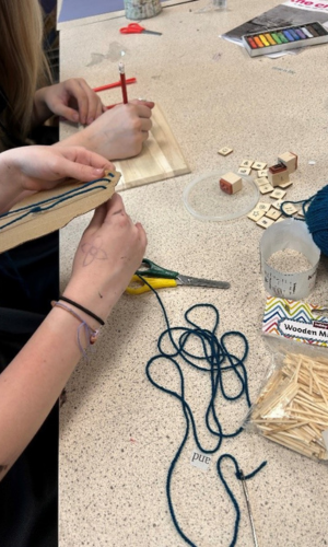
At what distance from the camera does the clear plastic lid appear? -> Roughly 95.7cm from the viewpoint.
What's the 3D distance the clear plastic lid located at 218,199 to the wooden craft piece located at 153,156? -> The distance is about 14.9cm.
Report the depth value at the spot at pixel 37,124. -> The spot at pixel 37,124 sits about 124.9cm away.
Tell me the distance from the viewpoint to the wooden craft piece located at 153,156. -> That's 104.8cm.
What's the depth of the spot at pixel 97,432 in this frame? -> Approximately 73.1cm.
Say which is nearer to the lens: the spot at pixel 248,178 or the beaded bracelet located at 81,327. -> The beaded bracelet located at 81,327 sits closer.
